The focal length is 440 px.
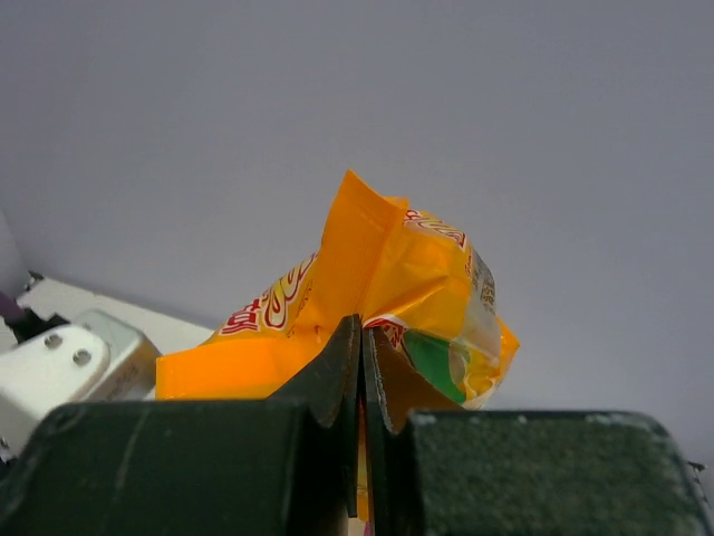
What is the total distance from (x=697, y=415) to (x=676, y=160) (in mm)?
442

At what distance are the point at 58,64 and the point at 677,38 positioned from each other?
0.619m

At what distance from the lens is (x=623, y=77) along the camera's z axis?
1.285 ft

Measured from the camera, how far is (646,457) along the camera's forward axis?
0.103 feet

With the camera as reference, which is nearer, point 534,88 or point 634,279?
point 534,88

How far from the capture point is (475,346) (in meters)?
0.169

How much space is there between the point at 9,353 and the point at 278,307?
104 millimetres

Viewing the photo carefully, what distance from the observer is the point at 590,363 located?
0.625 metres

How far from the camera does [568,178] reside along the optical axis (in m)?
0.461

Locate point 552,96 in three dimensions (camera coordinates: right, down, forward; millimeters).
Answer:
(177, -169, 413)

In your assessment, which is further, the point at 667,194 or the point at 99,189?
the point at 99,189

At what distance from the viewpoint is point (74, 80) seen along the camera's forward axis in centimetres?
49.3

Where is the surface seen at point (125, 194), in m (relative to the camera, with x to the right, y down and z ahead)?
(-0.323, -0.107, 0.584)

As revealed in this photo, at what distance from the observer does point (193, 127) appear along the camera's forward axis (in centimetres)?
50.4

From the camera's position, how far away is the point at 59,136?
1.791 ft

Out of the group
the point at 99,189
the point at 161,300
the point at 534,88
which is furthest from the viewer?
the point at 161,300

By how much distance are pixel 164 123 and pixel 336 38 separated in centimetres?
23.0

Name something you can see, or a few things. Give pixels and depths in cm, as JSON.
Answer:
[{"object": "grey wall", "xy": [358, 99], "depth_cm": 44.9}, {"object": "orange-yellow packet", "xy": [378, 274], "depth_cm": 14.2}, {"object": "white block", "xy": [61, 367], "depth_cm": 15.9}]
